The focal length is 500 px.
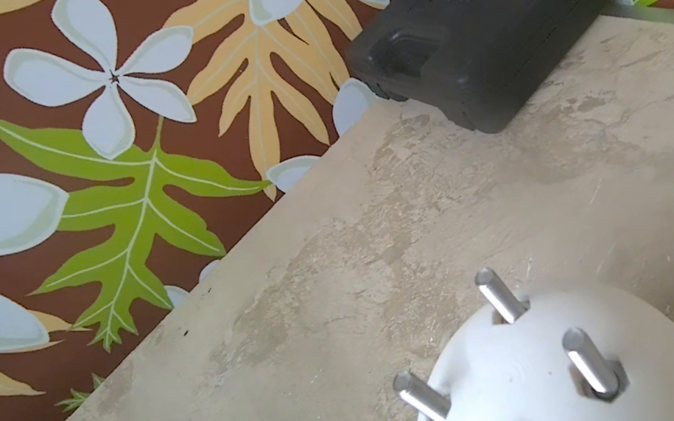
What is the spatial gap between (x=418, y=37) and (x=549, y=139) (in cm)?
17.3

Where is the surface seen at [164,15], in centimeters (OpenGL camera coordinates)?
(-15.8, 17.9, -54.9)

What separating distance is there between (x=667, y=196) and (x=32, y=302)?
601 mm

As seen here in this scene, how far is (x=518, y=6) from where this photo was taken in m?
0.381

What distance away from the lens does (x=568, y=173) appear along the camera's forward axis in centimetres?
33.1

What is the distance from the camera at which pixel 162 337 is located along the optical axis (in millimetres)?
575

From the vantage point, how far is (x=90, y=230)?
598 mm

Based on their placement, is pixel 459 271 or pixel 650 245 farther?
pixel 459 271

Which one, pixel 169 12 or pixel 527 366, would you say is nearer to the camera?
pixel 527 366

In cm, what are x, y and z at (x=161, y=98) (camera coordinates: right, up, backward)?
(-16.6, 10.8, -57.4)

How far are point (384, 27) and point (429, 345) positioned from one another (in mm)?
332

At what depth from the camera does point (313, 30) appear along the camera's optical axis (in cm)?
60.1

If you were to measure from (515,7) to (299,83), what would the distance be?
0.298m

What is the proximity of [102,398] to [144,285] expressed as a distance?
11.3 cm

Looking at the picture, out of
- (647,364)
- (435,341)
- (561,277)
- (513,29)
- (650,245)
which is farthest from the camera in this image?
(513,29)

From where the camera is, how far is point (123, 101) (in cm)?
56.4

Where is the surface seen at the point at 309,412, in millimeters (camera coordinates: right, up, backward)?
(-15, -132, -372)

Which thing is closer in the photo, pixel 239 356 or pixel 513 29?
pixel 513 29

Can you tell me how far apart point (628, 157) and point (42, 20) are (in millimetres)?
509

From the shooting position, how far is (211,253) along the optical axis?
65.5 cm

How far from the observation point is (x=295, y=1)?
58.3cm

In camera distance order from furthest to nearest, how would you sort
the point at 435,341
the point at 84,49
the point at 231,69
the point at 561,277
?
the point at 231,69, the point at 84,49, the point at 435,341, the point at 561,277

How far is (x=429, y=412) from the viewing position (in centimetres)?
16.4
